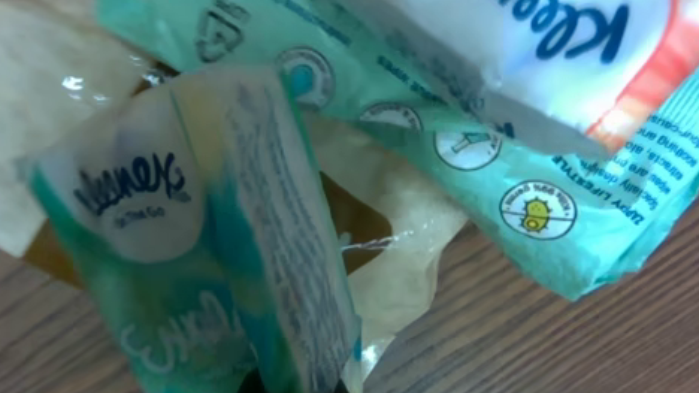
Query: what is distance of point x=457, y=365 to the camera
1) 11 cm
2) 17 cm
3) 28 cm
Result: 2
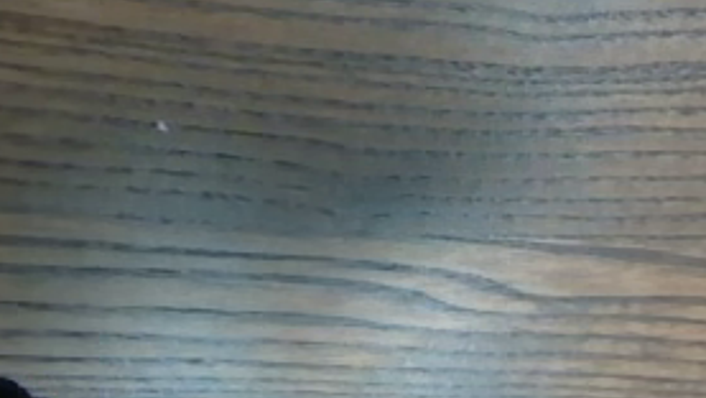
Query: what is distance of point x=536, y=21 to the camera
1) 26 cm
2) 9 cm
3) 44 cm
4) 16 cm
Result: 4
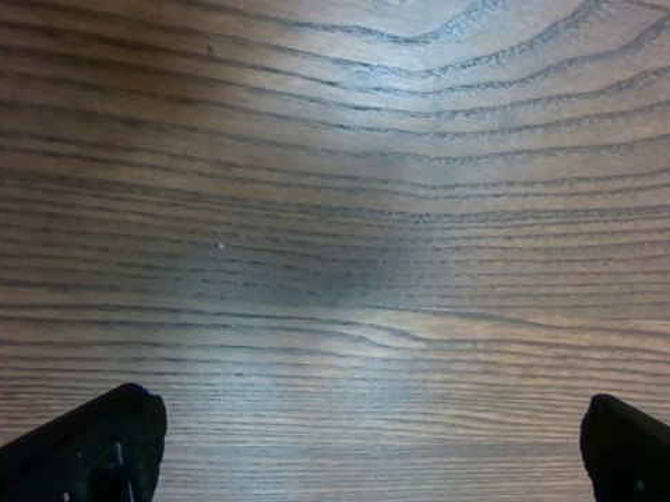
Query: what is distance of point x=504, y=169 to the camera
1) 27 cm
2) 10 cm
3) 45 cm
4) 16 cm
Result: 4
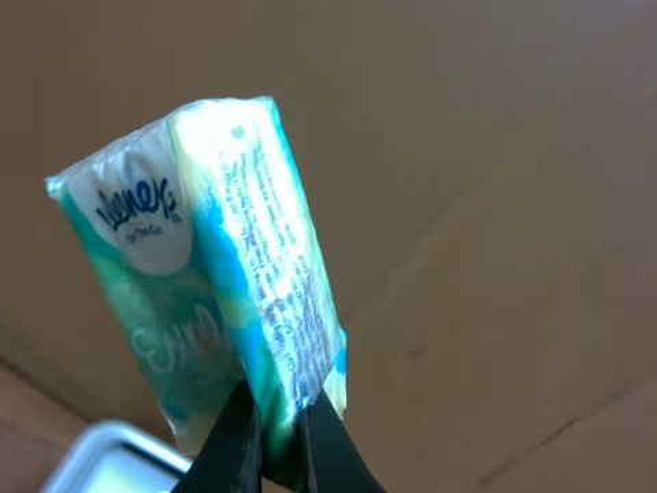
Query: what is distance of point x=407, y=130 to the camera
1) 23 cm
2) 14 cm
Result: 1
